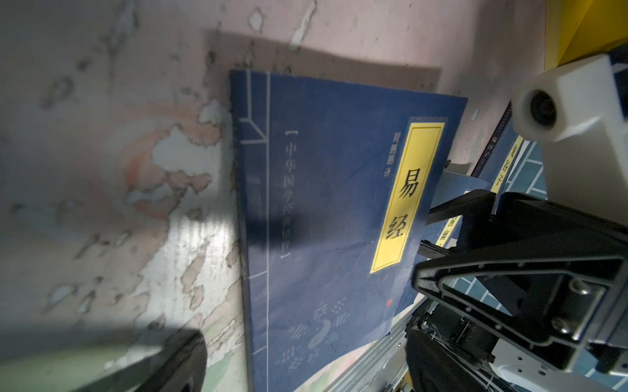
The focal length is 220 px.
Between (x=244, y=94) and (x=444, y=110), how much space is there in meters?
0.10

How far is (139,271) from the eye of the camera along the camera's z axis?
0.06 meters

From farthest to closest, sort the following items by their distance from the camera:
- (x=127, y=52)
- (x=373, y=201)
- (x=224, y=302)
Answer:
1. (x=373, y=201)
2. (x=224, y=302)
3. (x=127, y=52)

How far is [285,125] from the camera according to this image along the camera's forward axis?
0.230ft

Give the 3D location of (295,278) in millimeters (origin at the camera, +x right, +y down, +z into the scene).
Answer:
(-5, 30, 104)

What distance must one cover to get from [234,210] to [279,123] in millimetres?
31

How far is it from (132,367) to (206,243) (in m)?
0.05

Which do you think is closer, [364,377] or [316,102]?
[316,102]

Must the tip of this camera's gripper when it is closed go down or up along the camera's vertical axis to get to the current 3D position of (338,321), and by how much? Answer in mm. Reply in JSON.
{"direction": "down", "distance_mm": 21}

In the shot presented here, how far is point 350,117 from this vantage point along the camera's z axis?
0.08m

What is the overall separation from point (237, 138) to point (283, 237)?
0.129ft

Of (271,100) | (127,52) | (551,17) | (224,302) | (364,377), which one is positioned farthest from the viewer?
(364,377)

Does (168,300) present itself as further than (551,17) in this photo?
No

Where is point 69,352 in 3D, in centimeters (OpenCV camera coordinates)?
(-6.5, 3.6, 6.0)

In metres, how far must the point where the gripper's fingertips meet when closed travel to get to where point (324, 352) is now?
0.08

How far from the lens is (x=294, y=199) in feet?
0.28

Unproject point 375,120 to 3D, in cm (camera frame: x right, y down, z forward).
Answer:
(2.8, -3.4, 9.0)

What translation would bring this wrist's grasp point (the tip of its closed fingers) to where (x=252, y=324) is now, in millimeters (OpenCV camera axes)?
(-25, -1, 6)

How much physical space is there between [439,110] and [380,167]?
0.04 metres

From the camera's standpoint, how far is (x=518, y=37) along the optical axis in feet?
0.56

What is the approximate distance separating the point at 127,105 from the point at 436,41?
0.422 ft

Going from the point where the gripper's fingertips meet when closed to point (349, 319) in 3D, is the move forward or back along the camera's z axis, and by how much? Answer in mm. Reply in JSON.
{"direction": "forward", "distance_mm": 64}

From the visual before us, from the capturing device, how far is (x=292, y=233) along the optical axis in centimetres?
9.0

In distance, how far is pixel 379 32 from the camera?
0.08 meters

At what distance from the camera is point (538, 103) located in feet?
0.37

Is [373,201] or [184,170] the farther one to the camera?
[373,201]

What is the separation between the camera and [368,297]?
0.528ft
